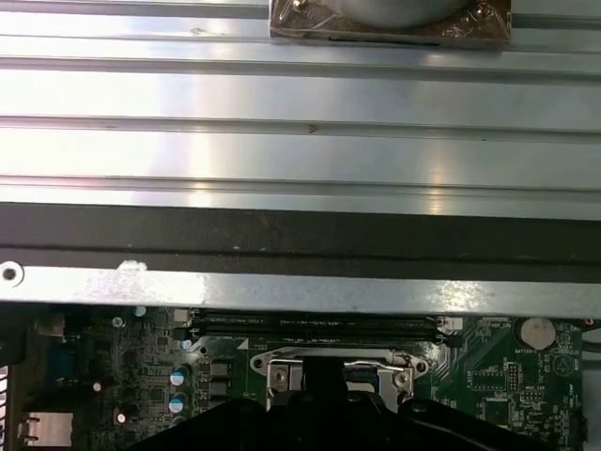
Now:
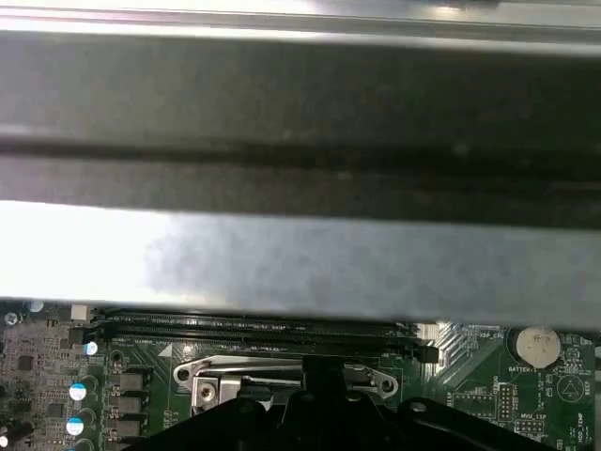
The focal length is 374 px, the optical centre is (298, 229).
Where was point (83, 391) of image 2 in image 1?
[181, 378]
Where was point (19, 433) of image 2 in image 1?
[129, 412]
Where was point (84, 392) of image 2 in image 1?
[182, 378]
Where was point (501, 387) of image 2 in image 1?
[510, 366]
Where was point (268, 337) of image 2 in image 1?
[325, 331]
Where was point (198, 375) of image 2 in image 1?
[271, 363]
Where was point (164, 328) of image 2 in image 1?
[241, 326]
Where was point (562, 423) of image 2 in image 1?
[557, 392]
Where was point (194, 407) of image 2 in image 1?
[269, 388]
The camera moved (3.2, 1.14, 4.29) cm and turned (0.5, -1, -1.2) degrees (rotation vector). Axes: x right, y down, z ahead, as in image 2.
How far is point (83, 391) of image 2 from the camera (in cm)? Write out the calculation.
Same point in image 1: (181, 378)
Lens distortion: small
Without the rotation = (181, 378) rotated by (-0.5, 1, 1.2) degrees = (185, 379)
Disparity in x = 185 - 83 = 102 px
Pixels from centre = 185 - 298 = -113 px
Depth = (focal length × move right - pixels from centre × move ahead) / disparity = (374 × 3.2 - (-113) × 4.29) / 102 = (1196.8 - (-484.77)) / 102 = 1681.57 / 102 = 16.5 cm
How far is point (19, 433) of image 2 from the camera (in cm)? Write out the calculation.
Same point in image 1: (129, 412)
Lens distortion: small
Without the rotation = (129, 412) rotated by (-0.5, 1, 1.2) degrees = (132, 411)
Disparity in x = 132 - 19 = 113 px
Pixels from centre = 132 - 298 = -166 px
Depth = (focal length × move right - pixels from centre × move ahead) / disparity = (374 × 3.2 - (-166) × 4.29) / 113 = (1196.8 - (-712.14)) / 113 = 1908.94 / 113 = 16.9 cm
